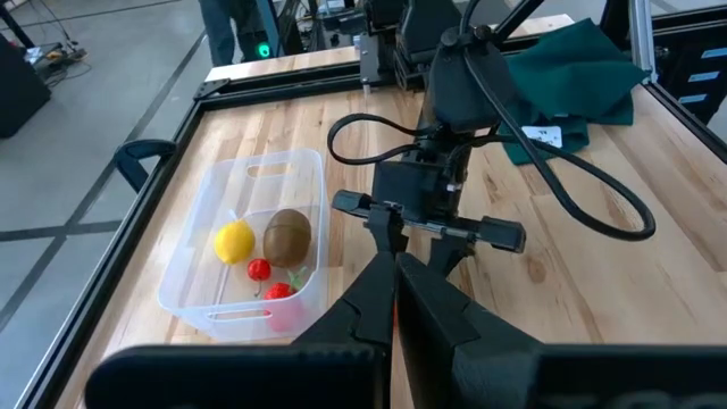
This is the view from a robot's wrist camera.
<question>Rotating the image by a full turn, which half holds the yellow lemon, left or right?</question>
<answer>Left.</answer>
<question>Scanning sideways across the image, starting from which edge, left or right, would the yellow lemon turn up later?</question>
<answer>Right.</answer>
